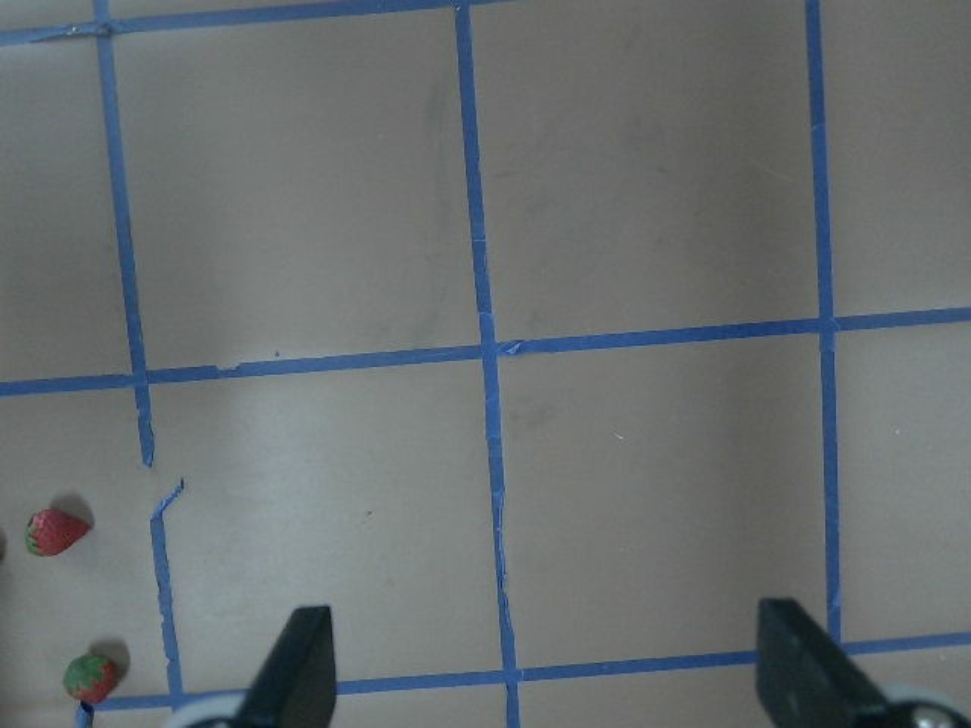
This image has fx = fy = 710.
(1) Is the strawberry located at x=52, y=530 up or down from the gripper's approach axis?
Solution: Down.
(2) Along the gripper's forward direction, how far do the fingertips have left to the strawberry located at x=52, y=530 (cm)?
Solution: Approx. 30.4 centimeters.
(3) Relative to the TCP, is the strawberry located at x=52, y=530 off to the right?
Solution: no
